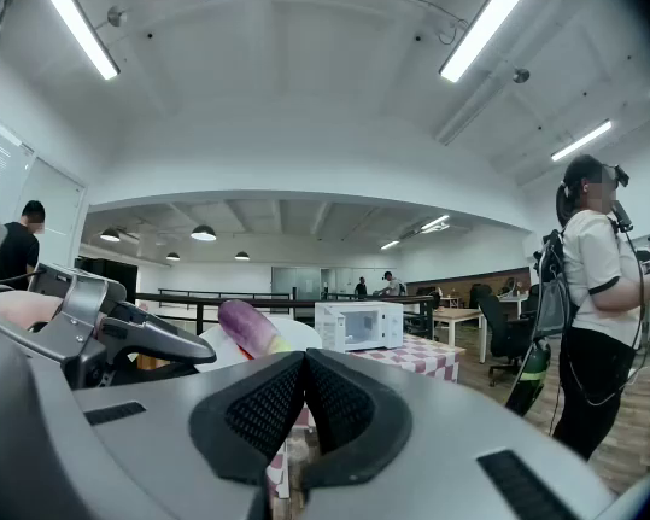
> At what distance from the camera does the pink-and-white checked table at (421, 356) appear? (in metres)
0.829 metres.
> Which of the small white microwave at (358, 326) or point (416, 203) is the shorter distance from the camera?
Going with the small white microwave at (358, 326).
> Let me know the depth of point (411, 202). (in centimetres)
236.0 centimetres, roughly.
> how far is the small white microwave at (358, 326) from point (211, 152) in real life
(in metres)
2.532 metres or so.
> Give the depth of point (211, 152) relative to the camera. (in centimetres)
That's 184.0 centimetres.
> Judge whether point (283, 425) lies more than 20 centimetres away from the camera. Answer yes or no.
no
